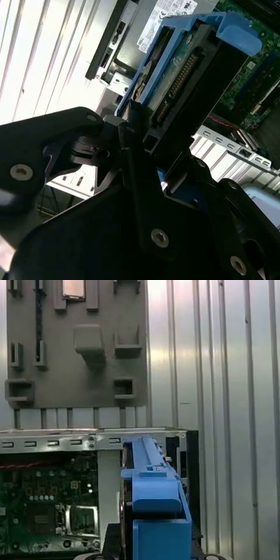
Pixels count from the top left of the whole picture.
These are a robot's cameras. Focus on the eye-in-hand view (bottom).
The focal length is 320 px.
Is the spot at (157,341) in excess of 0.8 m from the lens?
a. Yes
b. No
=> b.
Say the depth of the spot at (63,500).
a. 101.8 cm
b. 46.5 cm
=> b.
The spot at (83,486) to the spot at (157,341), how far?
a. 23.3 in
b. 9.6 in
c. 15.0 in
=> b.
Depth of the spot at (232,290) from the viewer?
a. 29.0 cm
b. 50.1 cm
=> b.
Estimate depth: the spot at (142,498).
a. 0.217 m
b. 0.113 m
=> b.
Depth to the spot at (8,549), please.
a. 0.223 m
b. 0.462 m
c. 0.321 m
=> b.
